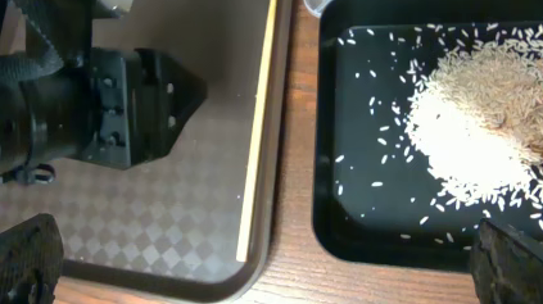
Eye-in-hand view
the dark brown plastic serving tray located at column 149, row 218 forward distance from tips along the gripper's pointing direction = 195 millimetres.
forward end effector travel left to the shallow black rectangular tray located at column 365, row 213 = 167 millimetres.
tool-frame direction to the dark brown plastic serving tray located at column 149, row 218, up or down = Down.
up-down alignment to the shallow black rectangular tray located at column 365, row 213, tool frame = 125 millimetres down.
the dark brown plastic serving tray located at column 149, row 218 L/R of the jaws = Left.
